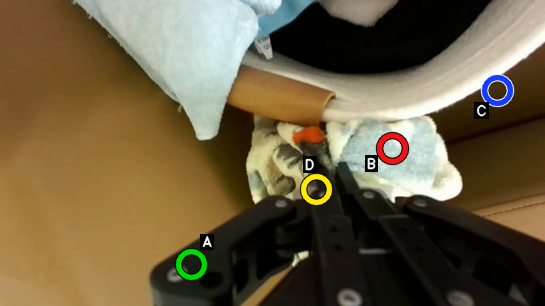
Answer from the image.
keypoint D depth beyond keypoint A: 50 millimeters
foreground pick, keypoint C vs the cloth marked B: the cloth marked B
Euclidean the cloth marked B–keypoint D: 53 millimeters
